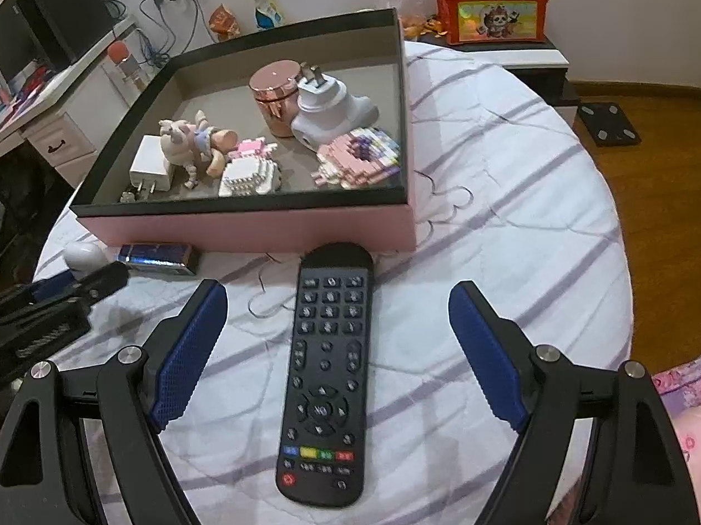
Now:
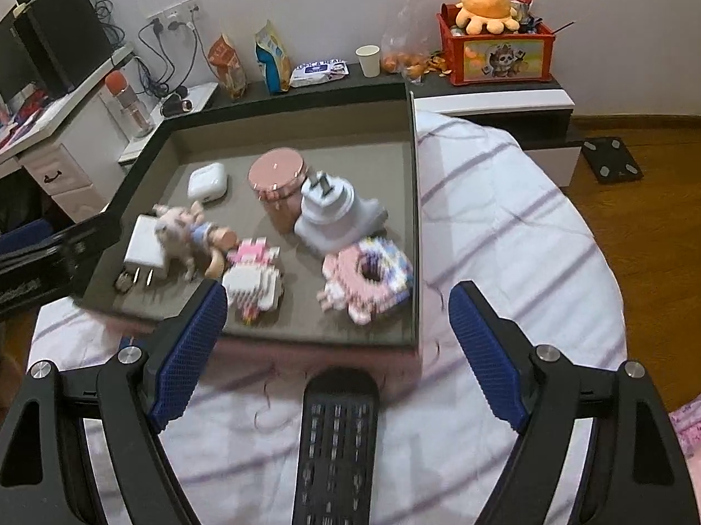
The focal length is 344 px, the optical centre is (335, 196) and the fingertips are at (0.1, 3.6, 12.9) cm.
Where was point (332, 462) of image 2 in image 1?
[325, 337]
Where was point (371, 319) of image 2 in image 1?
[363, 188]
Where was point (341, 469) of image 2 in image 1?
[335, 345]
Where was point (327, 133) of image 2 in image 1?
[321, 60]
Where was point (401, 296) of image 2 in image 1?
[392, 171]
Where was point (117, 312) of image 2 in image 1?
[121, 213]
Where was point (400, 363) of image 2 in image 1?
[393, 235]
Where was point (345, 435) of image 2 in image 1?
[339, 307]
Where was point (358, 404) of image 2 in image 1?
[352, 276]
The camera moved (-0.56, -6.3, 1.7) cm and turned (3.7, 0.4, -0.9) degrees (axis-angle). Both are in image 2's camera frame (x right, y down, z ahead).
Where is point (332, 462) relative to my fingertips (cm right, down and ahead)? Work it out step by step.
In image 1: (325, 337)
Lens distortion: too large to triangulate
Depth by eye ≈ 15.0 cm
Right of the camera ≈ -0.2 cm
Down from the camera ≈ 14.9 cm
From the fingertips = (right, down, depth) − fingertips = (-0.2, 14.9, 15.0) − (0.1, 3.6, 12.9) = (-0.3, 11.3, 2.1) cm
Would closing now pinch that exact spot? no
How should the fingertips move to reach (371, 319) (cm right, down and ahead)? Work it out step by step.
In image 1: (363, 188)
Lens distortion: small
Corrected for the turn = (363, 188) rotated by (-3.7, -0.4, 0.9) degrees = (361, 211)
Parallax in y = 211 − 319 = -108 px
Pixels from centre = 211 − 196 = 15 px
Depth = (focal length × move down − pixels from centre × move ahead) / parallax = (344 × (-6.3) − 15 × 1.7) / (-108) = (-2167.2 − 25.5) / (-108) = -2192.7 / (-108) = 20.3 cm
Right of the camera ≈ 2.2 cm
Down from the camera ≈ 7.7 cm
From the fingertips = (right, down, depth) − fingertips = (2.2, 7.7, 20.3) − (0.1, 3.6, 12.9) = (2.1, 4.1, 7.4) cm
Would closing now pinch that exact spot? no
